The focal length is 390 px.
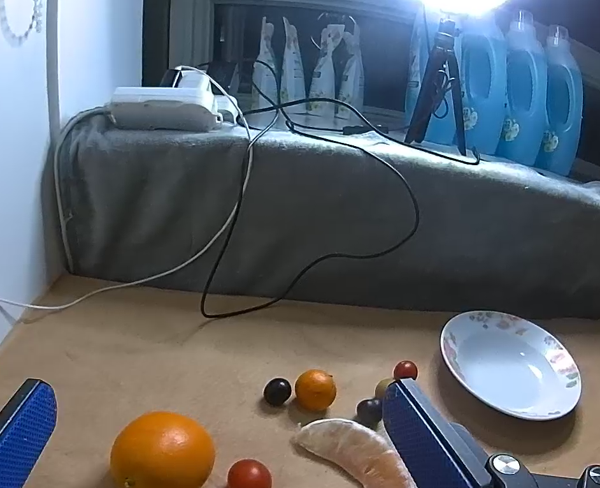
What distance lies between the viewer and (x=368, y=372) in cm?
37.0

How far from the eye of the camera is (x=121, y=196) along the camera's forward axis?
1.348 ft

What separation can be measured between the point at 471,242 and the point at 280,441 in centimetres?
32.2

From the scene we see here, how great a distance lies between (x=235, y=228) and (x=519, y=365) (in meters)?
0.368

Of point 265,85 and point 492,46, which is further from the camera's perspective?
point 265,85

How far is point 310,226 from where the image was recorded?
0.441 meters

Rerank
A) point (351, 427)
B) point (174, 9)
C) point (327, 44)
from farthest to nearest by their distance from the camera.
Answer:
point (174, 9), point (327, 44), point (351, 427)

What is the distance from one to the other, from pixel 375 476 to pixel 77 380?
26.6cm

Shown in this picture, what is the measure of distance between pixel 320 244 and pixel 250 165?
0.387 feet

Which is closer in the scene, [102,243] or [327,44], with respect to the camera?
[102,243]

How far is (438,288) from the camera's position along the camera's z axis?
1.560ft

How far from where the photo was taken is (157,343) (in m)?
0.366

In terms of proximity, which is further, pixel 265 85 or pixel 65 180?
pixel 265 85

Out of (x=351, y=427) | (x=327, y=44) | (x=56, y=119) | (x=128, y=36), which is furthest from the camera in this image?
(x=327, y=44)

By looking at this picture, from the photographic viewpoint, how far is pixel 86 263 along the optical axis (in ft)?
1.457

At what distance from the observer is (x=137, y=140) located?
1.297 feet

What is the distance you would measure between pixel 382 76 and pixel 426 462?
1.135 metres

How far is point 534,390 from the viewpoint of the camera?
347mm

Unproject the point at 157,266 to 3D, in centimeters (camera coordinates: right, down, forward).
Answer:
(-17.3, 2.7, 45.5)

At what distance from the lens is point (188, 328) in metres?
0.396

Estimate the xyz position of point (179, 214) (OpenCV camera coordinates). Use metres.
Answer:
(-0.135, -0.035, 0.428)

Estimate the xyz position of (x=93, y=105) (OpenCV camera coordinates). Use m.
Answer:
(-0.275, -0.198, 0.464)

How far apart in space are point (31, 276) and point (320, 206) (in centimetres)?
33.9
